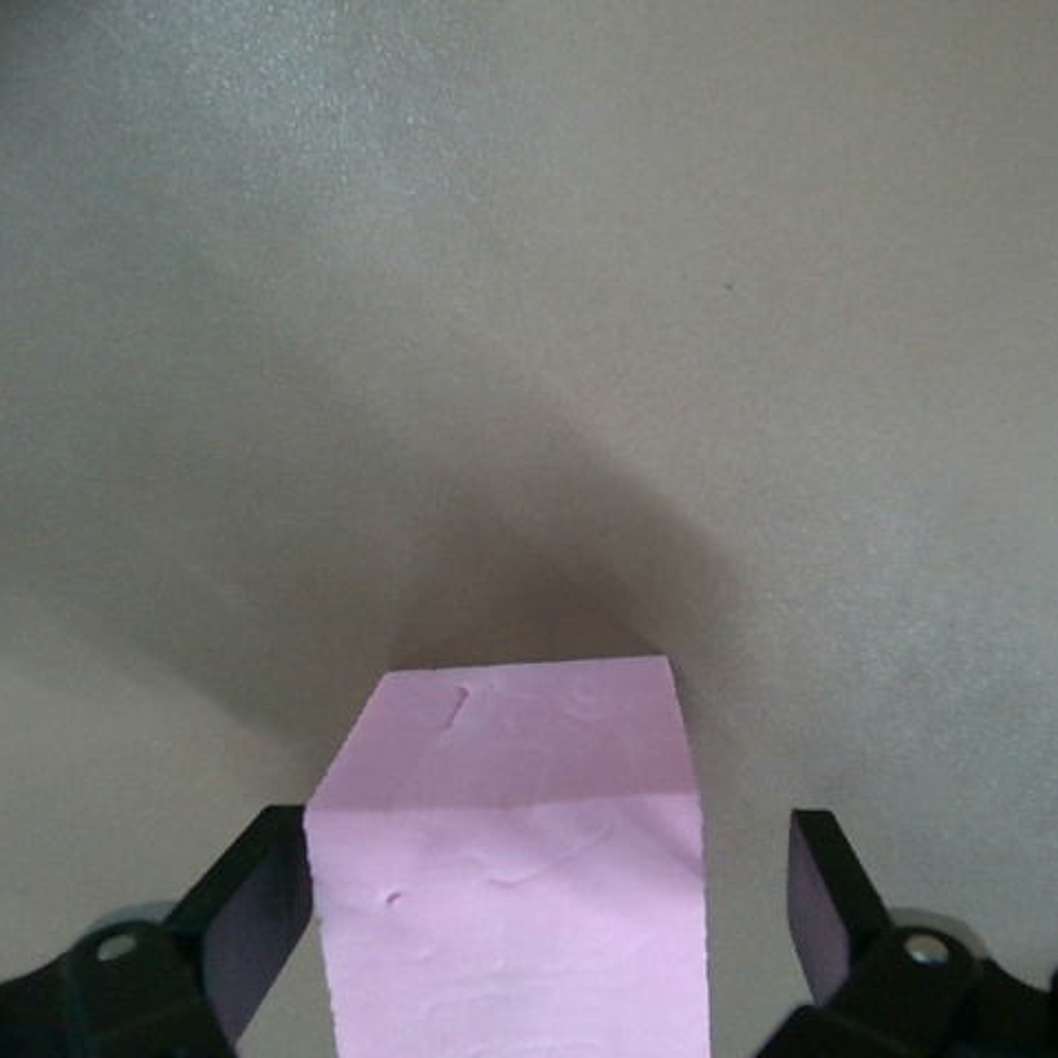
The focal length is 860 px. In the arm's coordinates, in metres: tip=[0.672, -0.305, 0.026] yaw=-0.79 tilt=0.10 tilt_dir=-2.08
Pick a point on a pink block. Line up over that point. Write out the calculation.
Pink block: pixel (510, 884)
Going straight down, the gripper lands at: (548, 861)
Error right in the picture ≈ -0.005 m
Error up in the picture ≈ 0.013 m (measured parallel to the ground, though from here the point appears below the landing spot)
Picture right, in the arm's axes = (cos(yaw), sin(yaw)) = (cos(-0.79), sin(-0.79)) = (0.704, -0.710)
Picture up, in the arm's axes = (-sin(yaw), cos(yaw)) = (0.710, 0.704)
Move = error right × picture right + error up × picture up = -0.005 × (0.704, -0.710) + 0.013 × (0.710, 0.704) = (0.006, 0.013) m
Goal = tip + move = (0.672, -0.305) + (0.006, 0.013) = (0.678, -0.292) m
Distance to move = √(0.006² + 0.013²) = 0.014 m
Lined up before moving (within 0.02 m)? 0.014 < 0.02, so yes
